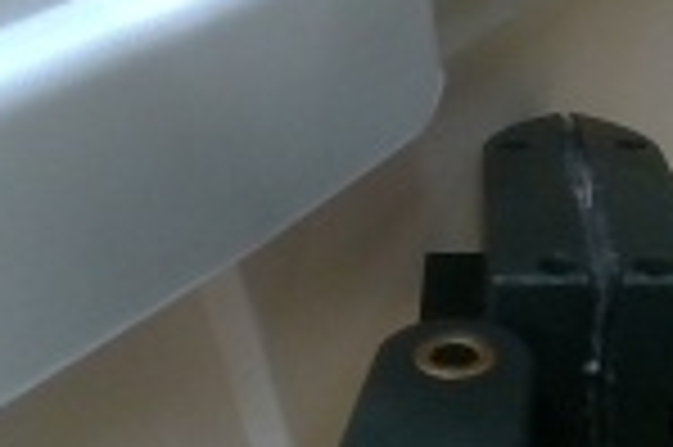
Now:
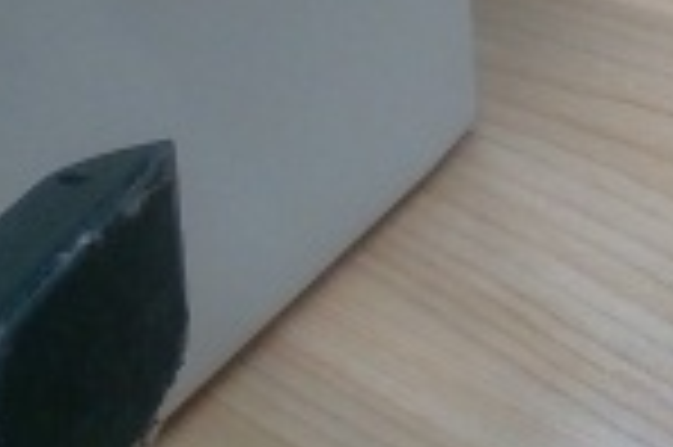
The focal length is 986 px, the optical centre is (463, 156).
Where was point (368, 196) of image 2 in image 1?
hidden
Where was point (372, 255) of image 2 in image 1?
hidden
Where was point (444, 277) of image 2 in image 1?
out of view
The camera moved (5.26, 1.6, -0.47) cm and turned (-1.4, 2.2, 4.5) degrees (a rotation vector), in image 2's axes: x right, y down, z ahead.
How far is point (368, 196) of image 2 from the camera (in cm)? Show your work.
Same point in image 1: hidden, so can't triangulate
Depth ≈ 19.9 cm
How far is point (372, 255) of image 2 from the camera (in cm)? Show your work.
Same point in image 1: hidden, so can't triangulate
Depth ≈ 20.5 cm
